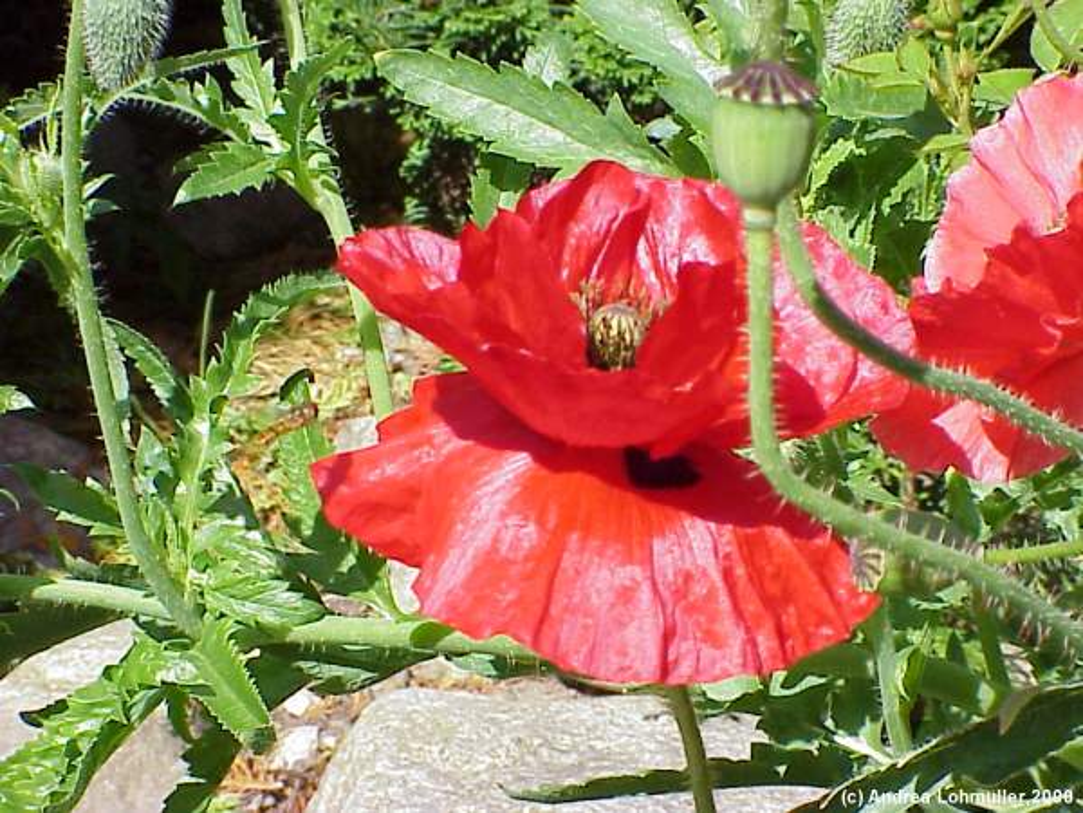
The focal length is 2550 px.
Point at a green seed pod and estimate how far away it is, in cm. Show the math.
Location: (764, 132)
Edges: (759, 206), (768, 62)
Size in the image = √((768 - 759)² + (206 - 62)²) = 144 px
True size ≈ 1.7 cm
Distance from the camera = focal length · true size / size in the image = 2550 · 1.7 / 144 = 30.1 cm
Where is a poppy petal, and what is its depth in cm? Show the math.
Location: (605, 550)
Edges: (323, 468), (860, 620)
Size in the image = √((860 - 323)² + (620 - 468)²) = 558 px
True size ≈ 7.7 cm
Distance from the camera = focal length · true size / size in the image = 2550 · 7.7 / 558 = 35.2 cm
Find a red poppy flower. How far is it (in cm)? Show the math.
Location: (607, 434)
Edges: (407, 228), (796, 656)
Size in the image = √((796 - 407)² + (656 - 228)²) = 578 px
True size ≈ 8.1 cm
Distance from the camera = focal length · true size / size in the image = 2550 · 8.1 / 578 = 35.7 cm
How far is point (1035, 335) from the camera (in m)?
0.382
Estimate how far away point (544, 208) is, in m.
0.387
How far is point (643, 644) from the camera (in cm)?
34.0
